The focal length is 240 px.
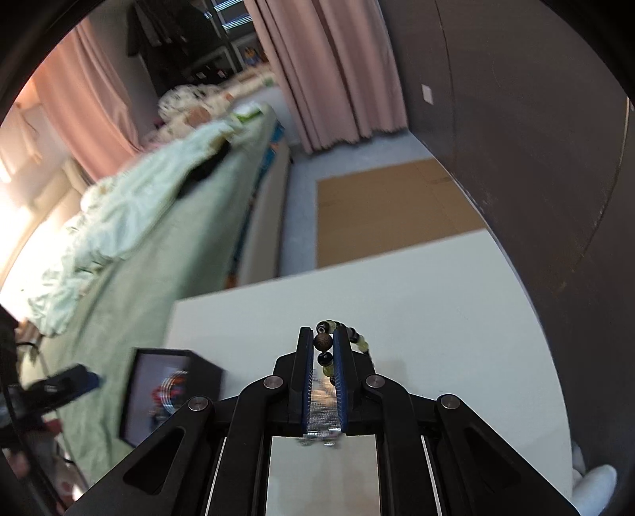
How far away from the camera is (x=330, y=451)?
0.168 meters

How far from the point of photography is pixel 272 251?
839mm

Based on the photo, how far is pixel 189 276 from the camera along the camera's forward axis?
0.403 metres

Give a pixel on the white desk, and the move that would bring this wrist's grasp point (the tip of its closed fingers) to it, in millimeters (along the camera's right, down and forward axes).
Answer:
(436,302), offset (113, -8, 93)

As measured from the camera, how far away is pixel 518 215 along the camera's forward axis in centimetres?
55.5

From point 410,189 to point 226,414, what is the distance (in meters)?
1.161

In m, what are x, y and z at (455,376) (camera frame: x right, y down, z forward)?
(0.116, 0.089, 0.174)

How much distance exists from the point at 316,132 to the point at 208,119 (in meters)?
0.774

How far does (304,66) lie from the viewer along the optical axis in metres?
1.018

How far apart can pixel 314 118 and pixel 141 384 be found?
5.046ft

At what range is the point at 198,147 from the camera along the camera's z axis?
639 mm

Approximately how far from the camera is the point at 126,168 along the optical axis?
116.4 cm

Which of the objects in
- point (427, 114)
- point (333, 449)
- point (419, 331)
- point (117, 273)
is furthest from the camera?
point (427, 114)

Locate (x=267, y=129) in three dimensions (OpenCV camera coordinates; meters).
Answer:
(-0.265, -0.720, 1.049)

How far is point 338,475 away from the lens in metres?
0.152

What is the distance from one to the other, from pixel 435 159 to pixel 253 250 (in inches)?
43.04

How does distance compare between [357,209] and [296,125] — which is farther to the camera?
[296,125]

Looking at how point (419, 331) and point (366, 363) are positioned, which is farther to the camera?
point (419, 331)
